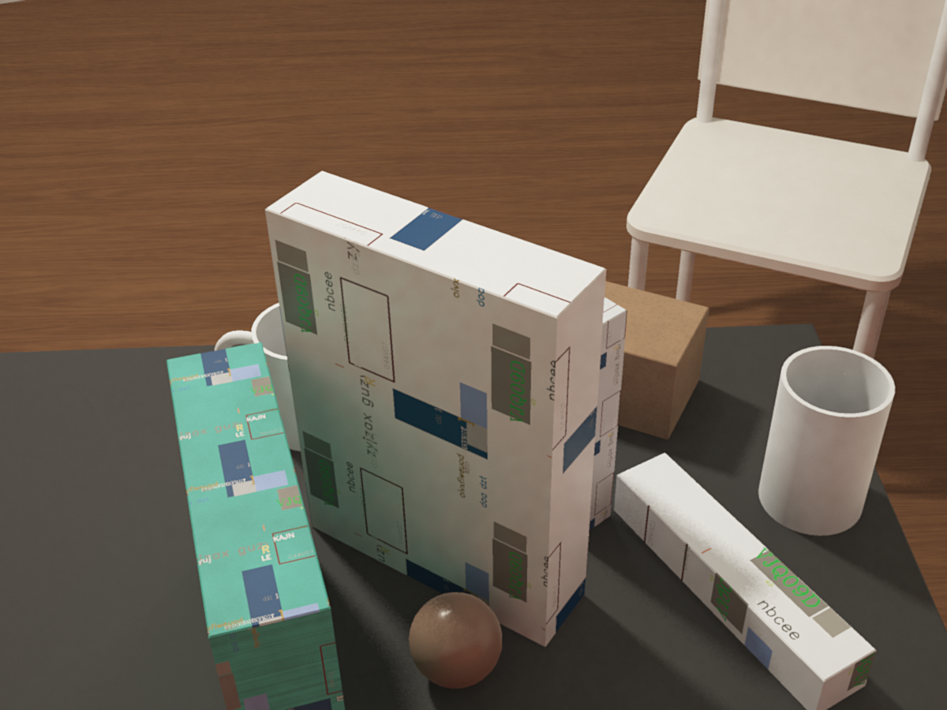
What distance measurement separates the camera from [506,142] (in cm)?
307.9

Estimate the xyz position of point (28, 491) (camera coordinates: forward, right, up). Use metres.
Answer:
(0.861, -0.326, -0.100)

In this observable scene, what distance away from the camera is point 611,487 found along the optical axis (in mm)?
813

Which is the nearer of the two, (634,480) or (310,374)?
(310,374)

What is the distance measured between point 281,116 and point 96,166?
512mm

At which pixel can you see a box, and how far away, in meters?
[744,584], 0.736 meters

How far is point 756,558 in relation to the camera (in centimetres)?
75.3

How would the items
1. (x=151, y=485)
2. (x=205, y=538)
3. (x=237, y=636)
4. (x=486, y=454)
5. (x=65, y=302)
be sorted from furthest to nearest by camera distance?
(x=65, y=302), (x=151, y=485), (x=486, y=454), (x=205, y=538), (x=237, y=636)

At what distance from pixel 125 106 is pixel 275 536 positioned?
9.597ft

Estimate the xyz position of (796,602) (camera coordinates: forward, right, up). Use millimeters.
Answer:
(725, 199, -152)

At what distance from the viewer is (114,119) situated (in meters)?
3.213

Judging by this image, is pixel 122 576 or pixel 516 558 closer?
pixel 516 558

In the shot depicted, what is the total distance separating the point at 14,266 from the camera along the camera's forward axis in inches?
104.84

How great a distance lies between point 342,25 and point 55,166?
108.9cm

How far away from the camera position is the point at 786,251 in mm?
1842

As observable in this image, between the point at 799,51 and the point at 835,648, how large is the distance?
155.1 cm

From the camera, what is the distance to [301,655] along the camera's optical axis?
0.573 meters

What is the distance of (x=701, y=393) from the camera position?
935mm
